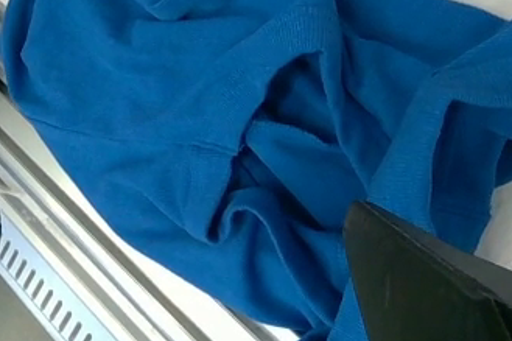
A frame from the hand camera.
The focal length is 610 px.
Prompt: How far sideways must you move the gripper to be aligned with the fabric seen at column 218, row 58? Use centimeters. Positive means right.
Response: +2.4

Prompt: How much more forward travel do the fingers need to be level with the fabric? Use centimeters.
Response: 15.3

